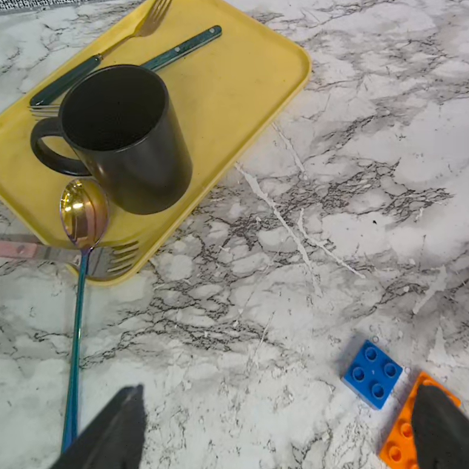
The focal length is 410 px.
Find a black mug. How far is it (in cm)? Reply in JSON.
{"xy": [115, 120], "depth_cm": 34.7}
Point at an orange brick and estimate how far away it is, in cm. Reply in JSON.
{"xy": [398, 453], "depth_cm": 27.2}
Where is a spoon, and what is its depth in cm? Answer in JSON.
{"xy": [83, 199], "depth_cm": 32.8}
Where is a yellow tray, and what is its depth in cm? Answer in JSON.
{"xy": [232, 85], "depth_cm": 42.5}
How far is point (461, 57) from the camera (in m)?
0.445
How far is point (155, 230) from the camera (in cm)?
35.2
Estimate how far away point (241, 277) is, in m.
0.336
